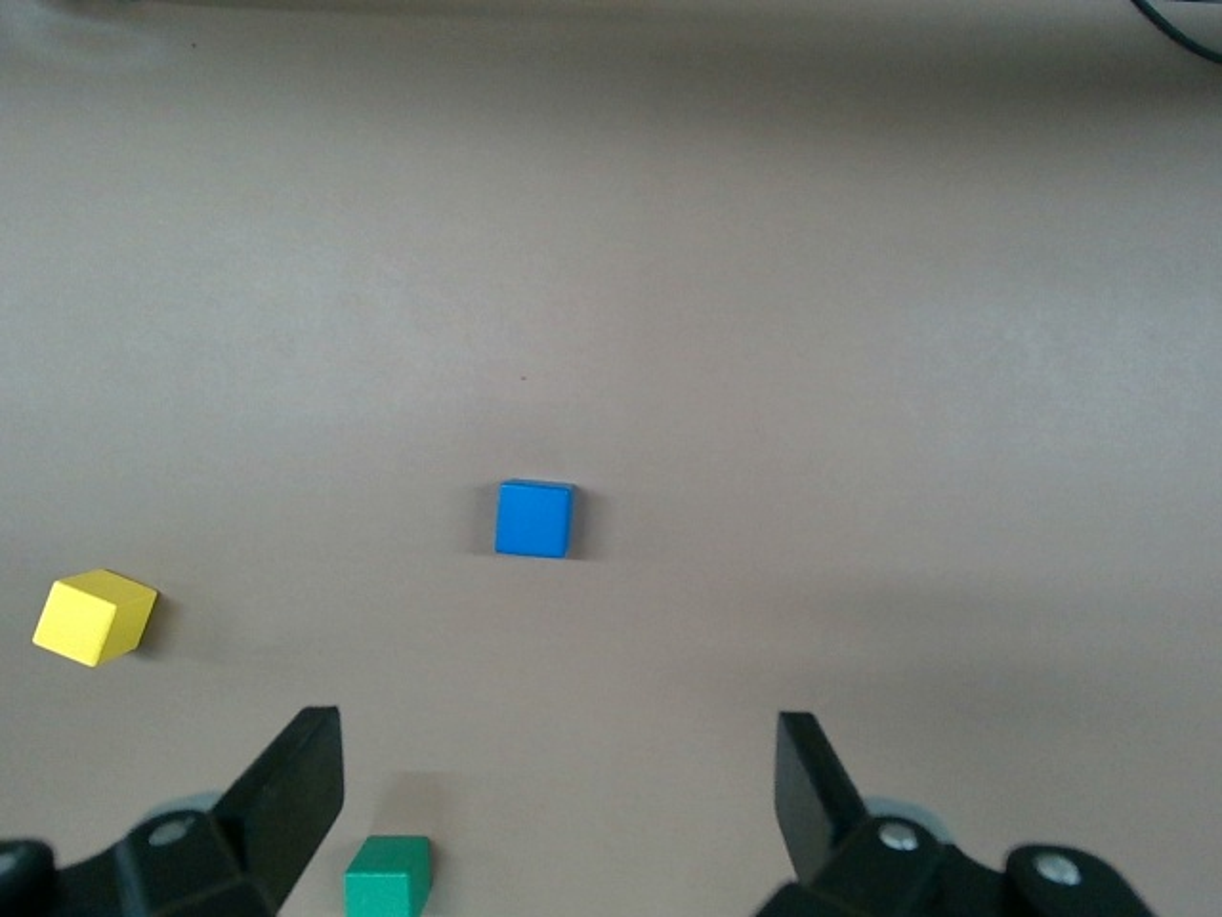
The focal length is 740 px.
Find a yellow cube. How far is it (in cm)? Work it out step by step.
Location: (96, 616)
Edge pixels: (78, 660), (111, 572)
Size in the image = √((111 − 78)² + (660 − 572)²) = 94 px
Actual size ≈ 6.9 cm
Distance from the camera = focal length × actual size ÷ size in the image = 740 × 6.9 ÷ 94 = 54.3 cm
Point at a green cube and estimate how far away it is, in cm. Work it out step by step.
Location: (388, 879)
Edge pixels: (346, 876), (430, 876)
Size in the image = 430 − 346 = 84 px
Actual size ≈ 6.4 cm
Distance from the camera = focal length × actual size ÷ size in the image = 740 × 6.4 ÷ 84 = 56.4 cm
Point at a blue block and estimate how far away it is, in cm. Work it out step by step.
Location: (537, 507)
Edge pixels: (531, 554), (538, 482)
Size in the image = √((538 − 531)² + (554 − 482)²) = 72 px
Actual size ≈ 5.1 cm
Distance from the camera = focal length × actual size ÷ size in the image = 740 × 5.1 ÷ 72 = 52.4 cm
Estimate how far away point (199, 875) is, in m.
0.10
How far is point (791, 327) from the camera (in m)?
0.56
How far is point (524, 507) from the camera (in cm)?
51.7
